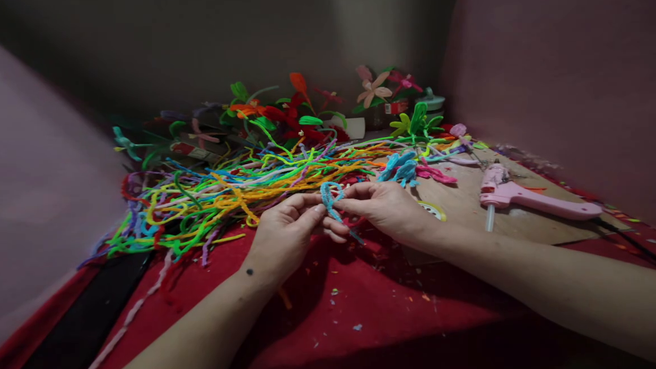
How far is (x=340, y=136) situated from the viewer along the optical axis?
47.4cm

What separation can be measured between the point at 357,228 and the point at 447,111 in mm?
423

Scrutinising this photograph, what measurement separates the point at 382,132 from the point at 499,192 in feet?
1.103

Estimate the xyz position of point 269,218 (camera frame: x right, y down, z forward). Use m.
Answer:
(-0.058, 0.045, 0.187)

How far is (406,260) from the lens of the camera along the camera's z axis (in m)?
0.212

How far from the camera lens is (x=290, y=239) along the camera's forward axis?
170 mm

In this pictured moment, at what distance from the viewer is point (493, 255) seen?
137 mm

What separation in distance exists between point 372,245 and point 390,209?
0.104m

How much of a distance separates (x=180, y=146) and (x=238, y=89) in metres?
0.221

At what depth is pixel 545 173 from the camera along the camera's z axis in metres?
0.259

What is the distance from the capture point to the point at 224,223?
31.6cm

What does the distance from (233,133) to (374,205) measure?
45.0 cm

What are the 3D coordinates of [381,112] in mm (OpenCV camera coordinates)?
(154, -274, 497)

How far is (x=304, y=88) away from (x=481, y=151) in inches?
16.68

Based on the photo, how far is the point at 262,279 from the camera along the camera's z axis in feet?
0.523

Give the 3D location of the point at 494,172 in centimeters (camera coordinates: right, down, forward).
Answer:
(25.1, -2.4, 25.0)

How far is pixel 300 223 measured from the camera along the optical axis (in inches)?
7.26

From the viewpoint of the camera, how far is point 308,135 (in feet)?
1.338
